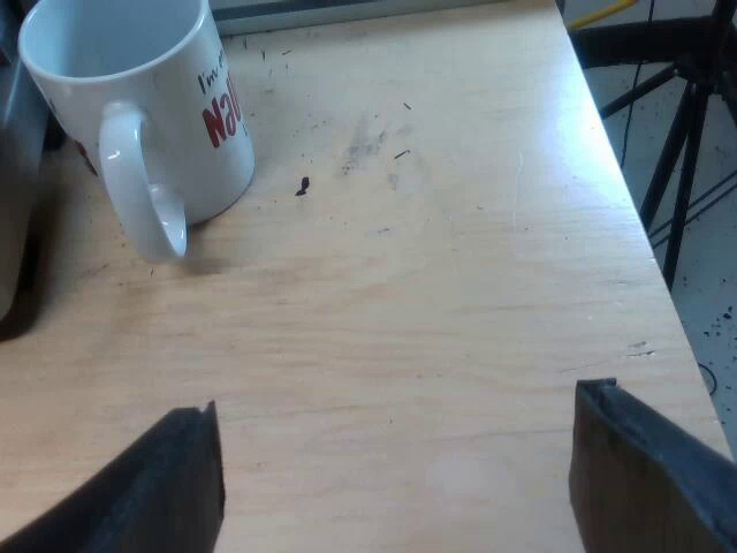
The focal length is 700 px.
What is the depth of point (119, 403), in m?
0.306
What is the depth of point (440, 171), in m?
0.368
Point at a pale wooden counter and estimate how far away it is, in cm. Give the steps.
Location: (415, 288)
Endpoints: (39, 276), (660, 276)
Apparent size = 660 - 39 = 621 px
Physical size ≈ 29.5 cm
Depth = focal length * physical size / apparent size = 700 * 29.5 / 621 = 33.3 cm
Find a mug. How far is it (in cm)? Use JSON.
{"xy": [127, 104], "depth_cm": 29.2}
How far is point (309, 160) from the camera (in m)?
0.379
